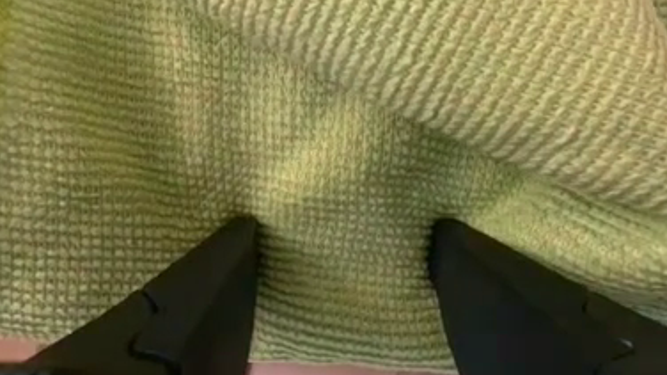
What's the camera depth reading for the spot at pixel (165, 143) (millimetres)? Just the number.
95

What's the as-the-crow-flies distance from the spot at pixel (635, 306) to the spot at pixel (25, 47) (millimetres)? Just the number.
106

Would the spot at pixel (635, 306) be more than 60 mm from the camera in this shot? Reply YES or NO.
YES

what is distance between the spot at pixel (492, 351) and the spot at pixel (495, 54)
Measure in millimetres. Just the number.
42

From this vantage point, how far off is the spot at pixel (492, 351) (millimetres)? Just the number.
85

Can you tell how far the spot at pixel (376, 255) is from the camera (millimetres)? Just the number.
99

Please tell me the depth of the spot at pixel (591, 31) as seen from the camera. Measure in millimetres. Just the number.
80

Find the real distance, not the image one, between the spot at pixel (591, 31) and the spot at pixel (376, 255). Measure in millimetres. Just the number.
48

